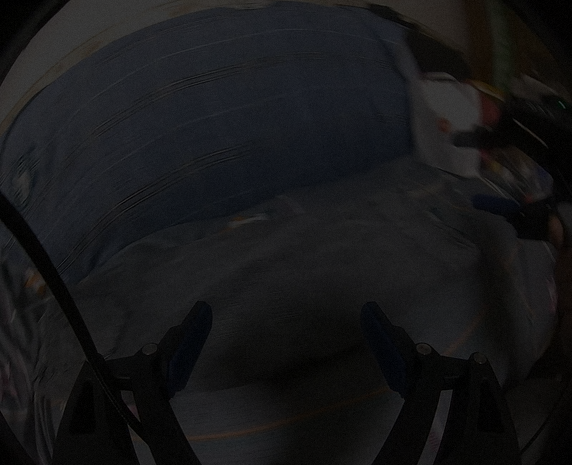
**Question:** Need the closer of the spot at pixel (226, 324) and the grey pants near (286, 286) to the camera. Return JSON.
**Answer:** {"result": "spot at pixel (226, 324)"}

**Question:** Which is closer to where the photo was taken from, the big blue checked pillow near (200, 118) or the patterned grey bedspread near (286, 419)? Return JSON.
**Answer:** {"result": "patterned grey bedspread"}

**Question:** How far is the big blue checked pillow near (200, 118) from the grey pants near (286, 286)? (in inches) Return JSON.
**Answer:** {"result_in": 11.8}

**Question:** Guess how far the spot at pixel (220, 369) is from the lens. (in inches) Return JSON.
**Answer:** {"result_in": 5.9}

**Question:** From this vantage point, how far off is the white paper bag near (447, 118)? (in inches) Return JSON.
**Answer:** {"result_in": 12.3}

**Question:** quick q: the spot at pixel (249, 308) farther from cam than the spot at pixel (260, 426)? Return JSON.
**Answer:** {"result": true}

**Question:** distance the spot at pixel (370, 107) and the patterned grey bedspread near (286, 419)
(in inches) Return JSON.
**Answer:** {"result_in": 21.0}

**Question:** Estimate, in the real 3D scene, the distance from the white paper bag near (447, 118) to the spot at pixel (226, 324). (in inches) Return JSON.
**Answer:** {"result_in": 21.2}

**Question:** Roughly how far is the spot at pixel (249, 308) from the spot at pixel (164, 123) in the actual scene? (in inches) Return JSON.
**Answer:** {"result_in": 12.6}

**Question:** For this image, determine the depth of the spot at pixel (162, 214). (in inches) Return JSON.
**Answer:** {"result_in": 13.0}

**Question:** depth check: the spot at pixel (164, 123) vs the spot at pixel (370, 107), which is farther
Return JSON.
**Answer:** {"result": "spot at pixel (370, 107)"}

